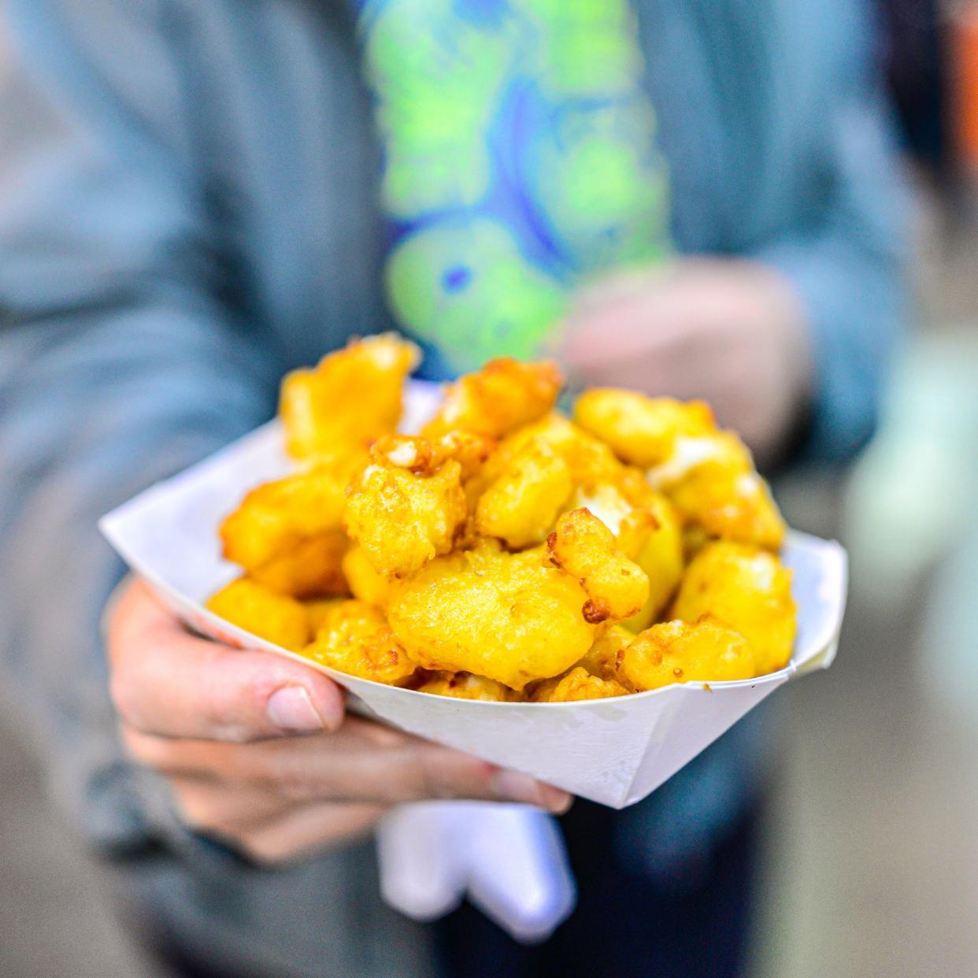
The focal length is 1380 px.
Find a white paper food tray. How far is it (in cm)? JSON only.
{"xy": [476, 727], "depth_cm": 28.7}
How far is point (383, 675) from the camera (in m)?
0.284
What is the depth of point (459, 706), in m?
0.278
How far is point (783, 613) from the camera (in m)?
0.303
